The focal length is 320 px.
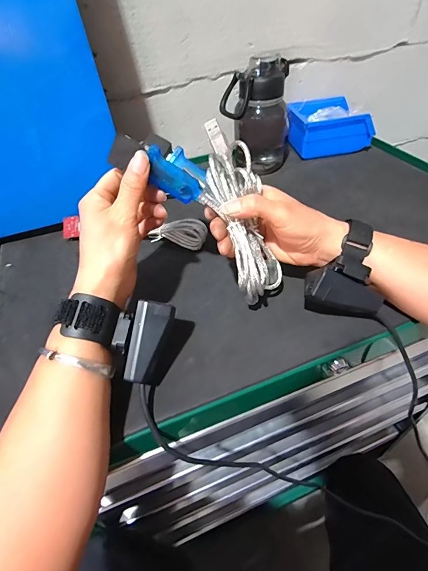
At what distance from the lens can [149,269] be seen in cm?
42.1

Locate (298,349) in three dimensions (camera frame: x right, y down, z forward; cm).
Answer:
(8.6, 6.5, 32.6)

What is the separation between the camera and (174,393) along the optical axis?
11.71 inches

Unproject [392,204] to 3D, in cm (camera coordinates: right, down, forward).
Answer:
(26.3, -12.0, 47.4)

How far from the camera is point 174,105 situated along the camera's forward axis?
55.7 centimetres

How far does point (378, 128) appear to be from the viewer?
5.176 ft

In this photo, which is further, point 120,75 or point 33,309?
point 120,75

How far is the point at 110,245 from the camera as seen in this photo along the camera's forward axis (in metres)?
0.268

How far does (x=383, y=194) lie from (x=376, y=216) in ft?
0.191

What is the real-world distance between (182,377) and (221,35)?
1.783 feet

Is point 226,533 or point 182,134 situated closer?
point 182,134

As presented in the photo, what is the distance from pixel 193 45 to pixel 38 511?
2.030 feet

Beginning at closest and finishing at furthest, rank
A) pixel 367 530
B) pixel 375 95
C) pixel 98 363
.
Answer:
pixel 98 363 → pixel 367 530 → pixel 375 95

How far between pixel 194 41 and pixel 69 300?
48.7 cm

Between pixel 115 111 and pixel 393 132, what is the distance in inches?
60.08

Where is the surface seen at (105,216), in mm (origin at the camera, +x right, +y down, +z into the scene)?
(-93, -59, 276)

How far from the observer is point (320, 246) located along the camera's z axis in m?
0.329

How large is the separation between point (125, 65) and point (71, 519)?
57.5cm

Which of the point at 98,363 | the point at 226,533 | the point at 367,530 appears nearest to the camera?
the point at 98,363

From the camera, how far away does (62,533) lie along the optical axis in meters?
0.205

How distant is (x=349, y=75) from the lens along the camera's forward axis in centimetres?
145.1

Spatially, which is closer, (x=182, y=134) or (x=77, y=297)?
(x=77, y=297)

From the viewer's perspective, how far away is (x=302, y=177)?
0.567 metres
